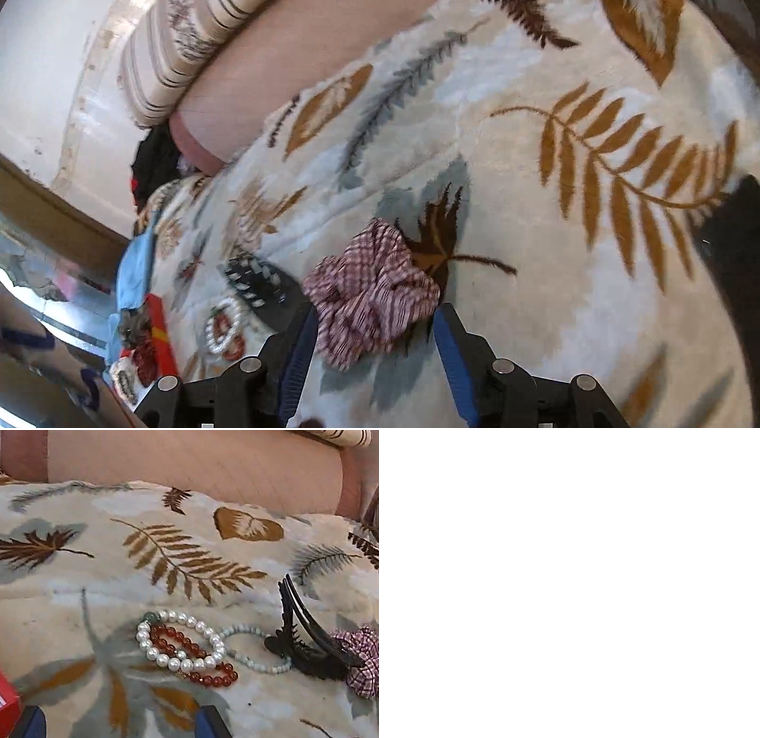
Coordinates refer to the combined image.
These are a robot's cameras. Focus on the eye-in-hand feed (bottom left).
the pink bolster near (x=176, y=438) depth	55.6 centimetres
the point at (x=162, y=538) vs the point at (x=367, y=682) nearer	the point at (x=367, y=682)
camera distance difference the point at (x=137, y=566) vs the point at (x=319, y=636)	6.2 centimetres
